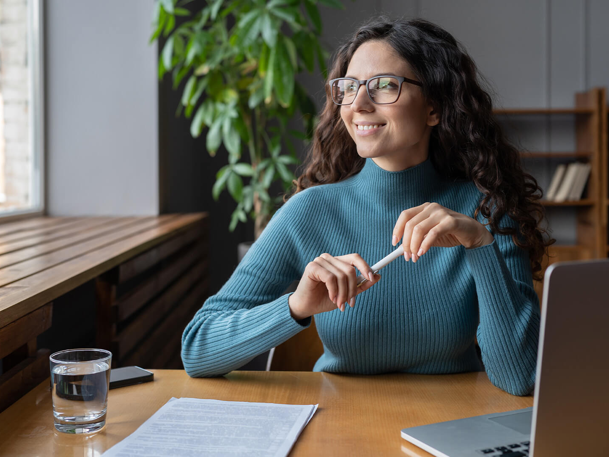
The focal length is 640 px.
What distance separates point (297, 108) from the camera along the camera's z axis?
3.61 meters

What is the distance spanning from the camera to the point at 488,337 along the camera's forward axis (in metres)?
1.15

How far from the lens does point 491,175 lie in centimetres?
131

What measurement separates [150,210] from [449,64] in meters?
2.06

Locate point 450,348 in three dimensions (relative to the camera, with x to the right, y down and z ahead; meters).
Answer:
(0.28, 0.23, 1.23)

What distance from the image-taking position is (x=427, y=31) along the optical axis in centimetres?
134

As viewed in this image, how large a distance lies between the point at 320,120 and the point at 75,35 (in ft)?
6.48

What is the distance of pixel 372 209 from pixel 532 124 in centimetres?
370

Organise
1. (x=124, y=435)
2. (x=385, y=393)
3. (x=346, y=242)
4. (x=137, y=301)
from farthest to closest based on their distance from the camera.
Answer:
(x=137, y=301)
(x=346, y=242)
(x=385, y=393)
(x=124, y=435)

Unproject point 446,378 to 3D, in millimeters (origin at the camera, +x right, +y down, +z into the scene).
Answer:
(255, 268, 1131)

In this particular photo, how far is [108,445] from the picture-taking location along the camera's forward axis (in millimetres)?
822

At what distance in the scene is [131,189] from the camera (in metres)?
3.08

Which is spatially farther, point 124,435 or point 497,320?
point 497,320

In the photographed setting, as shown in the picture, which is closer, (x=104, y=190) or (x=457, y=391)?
(x=457, y=391)

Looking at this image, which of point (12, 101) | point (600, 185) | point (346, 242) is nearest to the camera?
point (346, 242)

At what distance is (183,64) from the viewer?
3.21m

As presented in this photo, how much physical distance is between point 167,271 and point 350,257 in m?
1.68

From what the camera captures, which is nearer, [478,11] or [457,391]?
[457,391]

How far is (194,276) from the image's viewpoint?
3214 mm

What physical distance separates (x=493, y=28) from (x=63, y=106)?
3132 millimetres

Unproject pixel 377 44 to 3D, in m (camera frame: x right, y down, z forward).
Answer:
(0.15, -0.39, 1.33)

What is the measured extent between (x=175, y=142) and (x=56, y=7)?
87 centimetres

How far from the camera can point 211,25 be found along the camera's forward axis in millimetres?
3673
